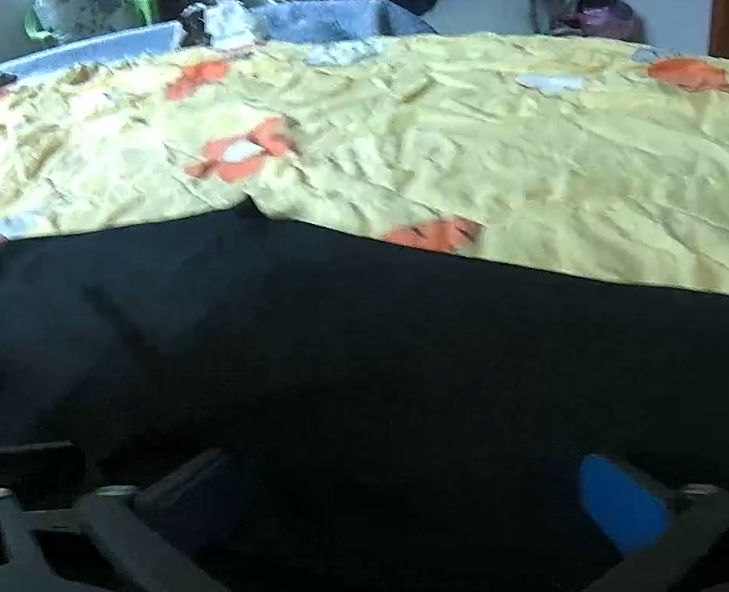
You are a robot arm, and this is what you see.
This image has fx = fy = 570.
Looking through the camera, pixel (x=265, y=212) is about 12.4 inches away.
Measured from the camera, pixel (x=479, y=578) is 5.6 inches away.
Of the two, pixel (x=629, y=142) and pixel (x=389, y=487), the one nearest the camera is pixel (x=389, y=487).
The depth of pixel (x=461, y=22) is 68.7 inches.
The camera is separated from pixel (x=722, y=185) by 11.7 inches.
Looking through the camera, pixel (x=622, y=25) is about 72.5 inches away.
